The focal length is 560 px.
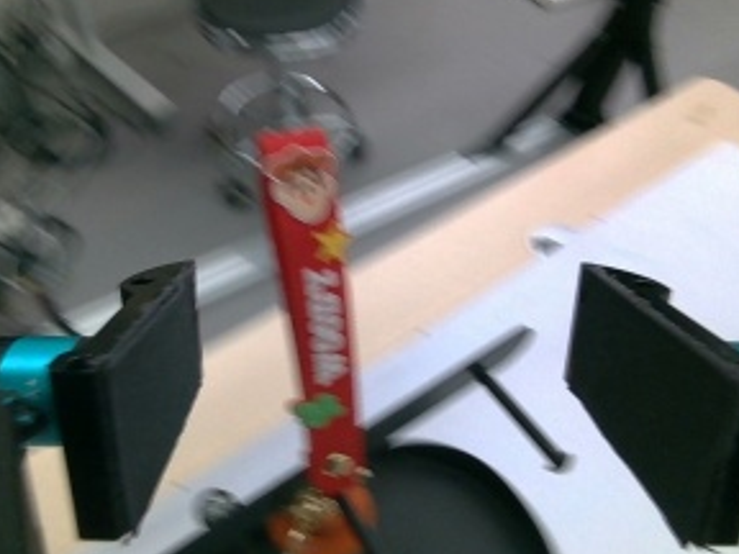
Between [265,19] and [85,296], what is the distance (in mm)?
652

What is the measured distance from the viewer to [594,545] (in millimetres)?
349

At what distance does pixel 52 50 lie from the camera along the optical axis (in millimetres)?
1515

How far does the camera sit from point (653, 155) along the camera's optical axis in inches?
23.24

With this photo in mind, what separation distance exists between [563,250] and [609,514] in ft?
0.70

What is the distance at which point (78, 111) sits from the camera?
139.0 cm

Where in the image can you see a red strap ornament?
(314, 337)

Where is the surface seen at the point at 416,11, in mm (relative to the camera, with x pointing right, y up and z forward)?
(153, 874, 1826)

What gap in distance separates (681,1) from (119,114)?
1903 millimetres

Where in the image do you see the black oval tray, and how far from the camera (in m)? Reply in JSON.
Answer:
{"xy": [452, 529], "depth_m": 0.342}

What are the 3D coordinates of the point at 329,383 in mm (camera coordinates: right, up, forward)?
(-11, -29, 152)

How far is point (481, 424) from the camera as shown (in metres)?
0.39

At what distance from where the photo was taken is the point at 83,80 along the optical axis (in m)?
1.48

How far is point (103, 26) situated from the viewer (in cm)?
163.7

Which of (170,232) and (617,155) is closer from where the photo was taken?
(617,155)

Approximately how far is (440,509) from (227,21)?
3.037 feet

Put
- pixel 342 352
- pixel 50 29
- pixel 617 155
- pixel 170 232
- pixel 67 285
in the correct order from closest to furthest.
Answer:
pixel 342 352, pixel 617 155, pixel 67 285, pixel 170 232, pixel 50 29

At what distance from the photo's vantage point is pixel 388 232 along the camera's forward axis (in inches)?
50.32

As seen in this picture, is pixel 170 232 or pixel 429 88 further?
pixel 429 88
